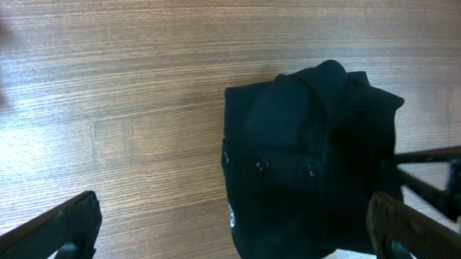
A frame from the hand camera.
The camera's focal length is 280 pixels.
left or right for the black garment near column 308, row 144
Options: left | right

right

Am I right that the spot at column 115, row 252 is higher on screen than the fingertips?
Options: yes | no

no

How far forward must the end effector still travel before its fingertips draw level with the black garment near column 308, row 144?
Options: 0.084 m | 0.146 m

0.146 m

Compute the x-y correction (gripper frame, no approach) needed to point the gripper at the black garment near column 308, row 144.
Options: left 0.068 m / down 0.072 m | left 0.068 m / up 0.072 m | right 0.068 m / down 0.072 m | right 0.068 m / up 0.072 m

right 0.068 m / down 0.072 m

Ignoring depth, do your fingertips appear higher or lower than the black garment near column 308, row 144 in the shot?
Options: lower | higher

lower

